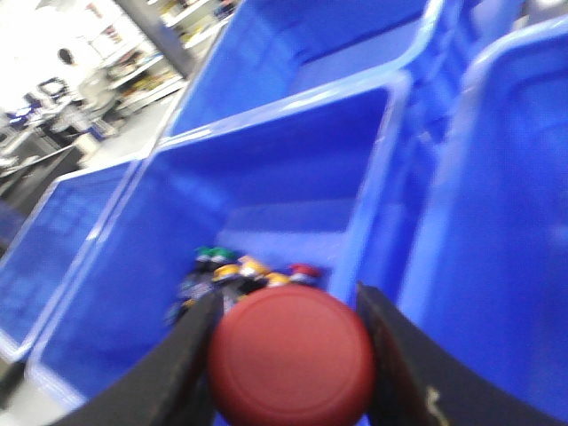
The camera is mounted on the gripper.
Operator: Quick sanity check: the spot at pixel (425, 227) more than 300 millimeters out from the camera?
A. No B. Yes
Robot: A
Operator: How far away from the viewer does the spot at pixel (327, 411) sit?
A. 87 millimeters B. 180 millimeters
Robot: A
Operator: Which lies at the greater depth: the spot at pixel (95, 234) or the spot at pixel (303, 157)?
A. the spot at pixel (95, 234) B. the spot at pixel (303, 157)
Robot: A
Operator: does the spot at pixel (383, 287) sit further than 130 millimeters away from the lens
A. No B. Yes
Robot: B
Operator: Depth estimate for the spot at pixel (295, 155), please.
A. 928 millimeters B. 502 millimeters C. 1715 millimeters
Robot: B
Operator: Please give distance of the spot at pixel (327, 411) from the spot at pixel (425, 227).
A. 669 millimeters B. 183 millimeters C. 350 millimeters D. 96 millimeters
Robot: B
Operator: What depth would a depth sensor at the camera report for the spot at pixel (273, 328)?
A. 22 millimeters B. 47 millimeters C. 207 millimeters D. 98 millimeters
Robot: D
